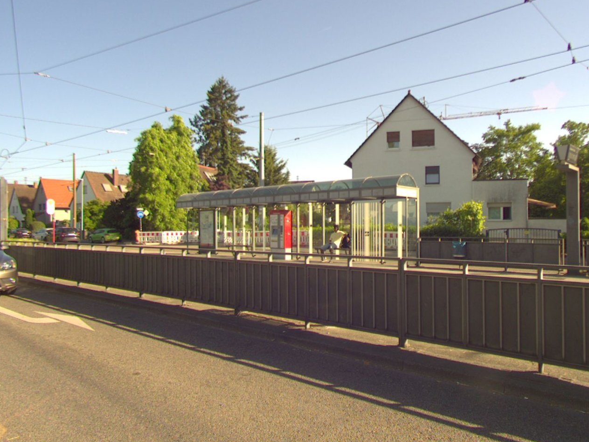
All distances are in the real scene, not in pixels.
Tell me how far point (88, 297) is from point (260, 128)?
2940 centimetres

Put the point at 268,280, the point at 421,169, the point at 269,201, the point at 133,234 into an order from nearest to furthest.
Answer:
the point at 268,280 → the point at 269,201 → the point at 421,169 → the point at 133,234

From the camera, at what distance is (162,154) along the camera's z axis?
4672 centimetres

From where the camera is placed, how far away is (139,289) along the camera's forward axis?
8.85 metres

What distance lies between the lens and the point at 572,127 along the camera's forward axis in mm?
41158

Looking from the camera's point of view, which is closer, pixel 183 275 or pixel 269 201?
pixel 183 275

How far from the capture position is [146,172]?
152 ft

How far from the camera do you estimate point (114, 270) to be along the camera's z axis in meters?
9.69

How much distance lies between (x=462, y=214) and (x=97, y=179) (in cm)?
6081

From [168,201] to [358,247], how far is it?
32628mm

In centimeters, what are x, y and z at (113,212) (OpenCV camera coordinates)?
(-1943, -90, 5128)

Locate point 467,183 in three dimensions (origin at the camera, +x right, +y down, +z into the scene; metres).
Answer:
(13.05, -2.77, 34.33)

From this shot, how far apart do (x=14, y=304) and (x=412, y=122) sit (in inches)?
1240

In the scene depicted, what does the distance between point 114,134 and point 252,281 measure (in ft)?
112

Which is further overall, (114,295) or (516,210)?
(516,210)

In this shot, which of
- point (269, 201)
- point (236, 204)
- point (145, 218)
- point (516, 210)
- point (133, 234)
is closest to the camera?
point (269, 201)

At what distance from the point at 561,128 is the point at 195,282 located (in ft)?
147

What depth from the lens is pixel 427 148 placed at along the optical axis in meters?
35.4

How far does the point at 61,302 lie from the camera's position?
9408 mm

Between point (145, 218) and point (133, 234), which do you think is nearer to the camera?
point (145, 218)

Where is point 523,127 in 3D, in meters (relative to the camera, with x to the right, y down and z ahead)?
(26.83, -10.67, 53.07)

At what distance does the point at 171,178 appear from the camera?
154ft

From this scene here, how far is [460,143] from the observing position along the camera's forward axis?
34.5m
